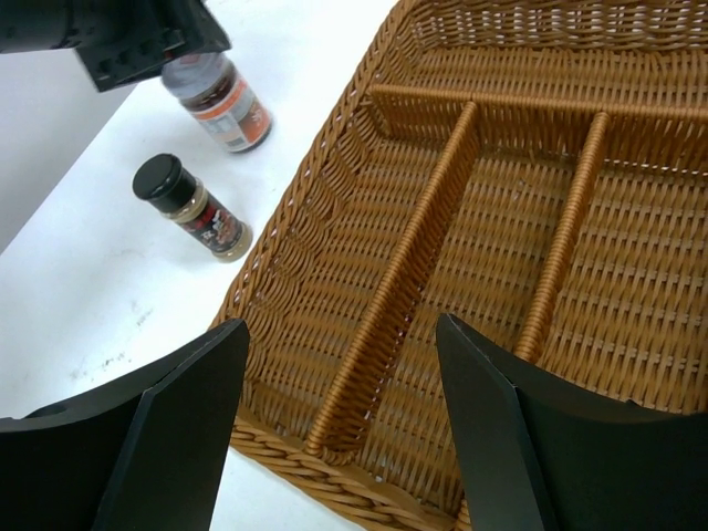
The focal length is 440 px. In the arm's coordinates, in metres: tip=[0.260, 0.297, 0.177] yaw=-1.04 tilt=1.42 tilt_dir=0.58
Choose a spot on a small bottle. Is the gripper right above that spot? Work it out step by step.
Small bottle: pixel (190, 208)
Where the gripper would land: (431, 415)
Offset right in the picture: about -0.156 m
Offset up in the picture: about 0.152 m
Picture right, in the arm's axes = (cos(yaw), sin(yaw)) = (cos(-1.04), sin(-1.04)) = (0.506, -0.862)
Picture up, in the arm's axes = (-sin(yaw), cos(yaw)) = (0.862, 0.506)
Move = offset right * picture right + offset up * picture up = -0.156 * (0.506, -0.862) + 0.152 * (0.862, 0.506) = (0.052, 0.211) m
New position = tip + move = (0.260, 0.297) + (0.052, 0.211) = (0.312, 0.508) m
Length of the move = sqrt(0.052^2 + 0.211^2) = 0.217 m
Lined up (within 0.02 m)? 0.217 >= 0.02, so no
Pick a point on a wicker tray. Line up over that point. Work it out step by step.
Wicker tray: pixel (520, 199)
Where the gripper would land: (431, 415)
Offset right in the picture: about 0.080 m
Offset up in the picture: about 0.142 m
Picture right, in the arm's axes = (cos(yaw), sin(yaw)) = (cos(-1.04), sin(-1.04)) = (0.506, -0.862)
Picture up, in the arm's axes = (-sin(yaw), cos(yaw)) = (0.862, 0.506)
Move = offset right * picture right + offset up * picture up = 0.080 * (0.506, -0.862) + 0.142 * (0.862, 0.506) = (0.163, 0.003) m
New position = tip + move = (0.260, 0.297) + (0.163, 0.003) = (0.423, 0.300) m
Length of the move = sqrt(0.163^2 + 0.003^2) = 0.163 m
Lined up before the move (within 0.02 m)? 0.163 >= 0.02, so no
